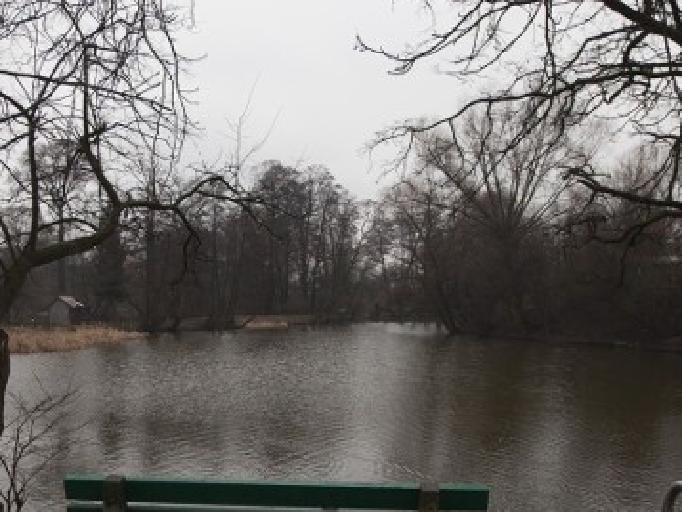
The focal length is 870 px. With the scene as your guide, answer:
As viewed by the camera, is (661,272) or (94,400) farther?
(661,272)

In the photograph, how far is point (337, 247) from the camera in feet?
251

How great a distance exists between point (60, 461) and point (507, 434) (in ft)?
28.1

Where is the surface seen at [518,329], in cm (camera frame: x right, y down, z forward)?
(992, 427, 5002)

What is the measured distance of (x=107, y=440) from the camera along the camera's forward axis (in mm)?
15520

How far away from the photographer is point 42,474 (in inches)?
505

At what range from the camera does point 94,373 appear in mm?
26559

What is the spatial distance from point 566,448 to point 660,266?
26581 mm

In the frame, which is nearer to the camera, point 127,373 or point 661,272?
point 127,373

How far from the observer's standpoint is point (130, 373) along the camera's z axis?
1057 inches

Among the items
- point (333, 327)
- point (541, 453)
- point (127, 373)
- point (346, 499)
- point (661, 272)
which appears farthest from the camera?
point (333, 327)

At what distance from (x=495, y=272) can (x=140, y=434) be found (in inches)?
1417

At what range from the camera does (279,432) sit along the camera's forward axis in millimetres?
16943

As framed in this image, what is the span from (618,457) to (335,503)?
12881 mm

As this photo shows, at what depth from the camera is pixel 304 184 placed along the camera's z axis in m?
67.2

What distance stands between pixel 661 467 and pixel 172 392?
12.5 metres

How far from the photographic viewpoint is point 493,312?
2055 inches

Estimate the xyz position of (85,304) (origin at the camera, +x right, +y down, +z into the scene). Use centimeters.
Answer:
(-1729, 332, 5770)

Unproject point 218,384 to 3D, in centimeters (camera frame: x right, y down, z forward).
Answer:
(-344, 363, 2404)

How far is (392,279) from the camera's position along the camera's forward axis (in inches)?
2980

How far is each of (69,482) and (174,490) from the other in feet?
1.52

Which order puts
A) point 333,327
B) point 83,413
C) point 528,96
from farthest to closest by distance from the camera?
point 333,327 → point 83,413 → point 528,96

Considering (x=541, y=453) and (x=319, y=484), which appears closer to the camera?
(x=319, y=484)
